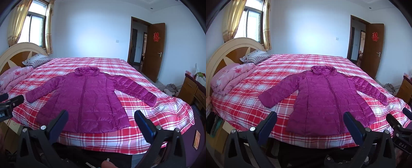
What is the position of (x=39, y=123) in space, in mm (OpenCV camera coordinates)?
(-310, 181, 283)

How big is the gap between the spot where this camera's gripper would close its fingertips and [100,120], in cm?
22.9

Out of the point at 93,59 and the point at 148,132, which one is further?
the point at 93,59

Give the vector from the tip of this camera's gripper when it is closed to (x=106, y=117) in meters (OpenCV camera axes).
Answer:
(0.025, 0.099, 0.214)

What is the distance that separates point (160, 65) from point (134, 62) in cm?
238.4

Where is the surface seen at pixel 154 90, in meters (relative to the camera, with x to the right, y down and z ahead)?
(0.456, 0.018, 0.557)

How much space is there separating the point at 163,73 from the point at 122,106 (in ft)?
7.831

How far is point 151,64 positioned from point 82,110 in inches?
108.74

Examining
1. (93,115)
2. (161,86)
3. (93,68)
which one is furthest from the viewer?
(161,86)

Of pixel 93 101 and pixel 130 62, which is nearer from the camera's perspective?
pixel 93 101

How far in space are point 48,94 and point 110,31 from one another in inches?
99.20

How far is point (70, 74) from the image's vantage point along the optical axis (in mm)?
666

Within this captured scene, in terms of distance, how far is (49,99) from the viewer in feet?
1.317

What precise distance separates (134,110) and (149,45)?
114.92 inches

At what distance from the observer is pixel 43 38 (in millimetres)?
1395

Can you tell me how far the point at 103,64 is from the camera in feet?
3.527

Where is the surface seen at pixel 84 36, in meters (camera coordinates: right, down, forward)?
(-0.525, -1.642, 2.096)

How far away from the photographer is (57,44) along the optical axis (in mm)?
2124

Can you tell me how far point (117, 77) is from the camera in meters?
0.620

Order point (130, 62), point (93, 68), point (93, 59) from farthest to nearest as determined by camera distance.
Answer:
point (130, 62), point (93, 59), point (93, 68)

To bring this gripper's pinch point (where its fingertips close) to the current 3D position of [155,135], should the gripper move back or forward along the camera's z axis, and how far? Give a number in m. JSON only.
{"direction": "back", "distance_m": 0.070}

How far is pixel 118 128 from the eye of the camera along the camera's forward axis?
0.305m

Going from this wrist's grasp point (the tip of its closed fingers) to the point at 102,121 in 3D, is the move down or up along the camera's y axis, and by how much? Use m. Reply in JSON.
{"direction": "down", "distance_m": 0.111}

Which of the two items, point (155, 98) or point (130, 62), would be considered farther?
point (130, 62)

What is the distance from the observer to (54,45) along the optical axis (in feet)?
6.937

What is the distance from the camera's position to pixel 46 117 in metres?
0.310

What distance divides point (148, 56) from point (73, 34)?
8.858 feet
